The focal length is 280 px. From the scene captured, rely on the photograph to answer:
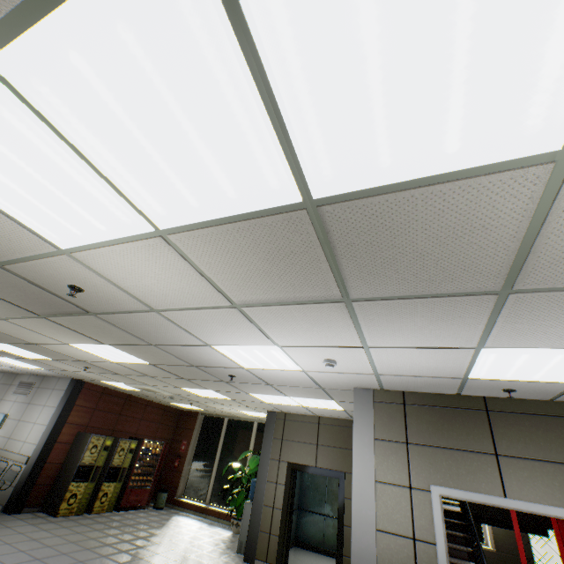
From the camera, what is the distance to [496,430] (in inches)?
141

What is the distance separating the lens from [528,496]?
318 centimetres

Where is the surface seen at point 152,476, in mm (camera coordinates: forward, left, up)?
(9992, 4575, -6885)

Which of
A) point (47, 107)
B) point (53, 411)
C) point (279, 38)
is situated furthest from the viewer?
point (53, 411)

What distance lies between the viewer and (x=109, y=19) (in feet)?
2.96

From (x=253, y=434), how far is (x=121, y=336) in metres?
8.71

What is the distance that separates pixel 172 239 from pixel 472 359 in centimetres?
303

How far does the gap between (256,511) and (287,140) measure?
867 centimetres

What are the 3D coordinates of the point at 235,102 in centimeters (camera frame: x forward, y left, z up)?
(106, 17, 67)

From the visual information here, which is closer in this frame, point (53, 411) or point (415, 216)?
point (415, 216)

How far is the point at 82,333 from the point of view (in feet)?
13.8

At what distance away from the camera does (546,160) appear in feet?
3.56

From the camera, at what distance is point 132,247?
200 centimetres

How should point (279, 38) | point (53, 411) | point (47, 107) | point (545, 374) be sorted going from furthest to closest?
point (53, 411) → point (545, 374) → point (47, 107) → point (279, 38)

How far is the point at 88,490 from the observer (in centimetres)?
804

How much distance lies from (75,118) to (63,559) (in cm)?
777

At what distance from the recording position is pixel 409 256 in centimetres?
165

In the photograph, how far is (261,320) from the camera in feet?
9.07

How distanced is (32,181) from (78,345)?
424cm

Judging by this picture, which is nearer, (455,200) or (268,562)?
(455,200)

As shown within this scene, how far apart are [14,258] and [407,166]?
310 centimetres

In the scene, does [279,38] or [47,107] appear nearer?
[279,38]

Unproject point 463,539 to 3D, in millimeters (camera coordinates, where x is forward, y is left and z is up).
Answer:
(5738, -3703, -5245)
